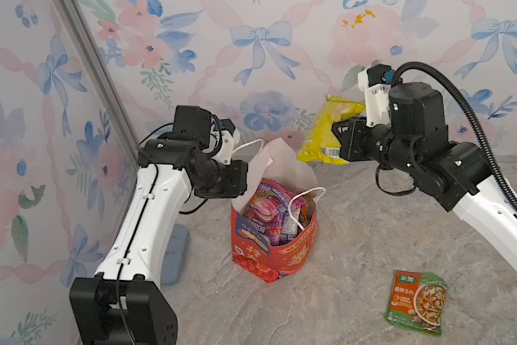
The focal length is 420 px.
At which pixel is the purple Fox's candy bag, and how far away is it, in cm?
(277, 211), 85.2 cm
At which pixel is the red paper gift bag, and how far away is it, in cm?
(274, 225), 84.4 cm
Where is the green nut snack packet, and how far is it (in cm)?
(418, 300), 94.2 cm
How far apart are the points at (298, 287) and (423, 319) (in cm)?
28.7
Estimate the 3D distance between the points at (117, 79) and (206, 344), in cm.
68.4
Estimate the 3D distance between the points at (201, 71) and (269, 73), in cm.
17.1
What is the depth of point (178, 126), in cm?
66.6
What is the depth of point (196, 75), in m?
1.05
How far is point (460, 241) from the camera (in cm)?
105.5
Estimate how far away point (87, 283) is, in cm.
46.9
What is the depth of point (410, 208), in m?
1.12
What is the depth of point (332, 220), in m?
1.09
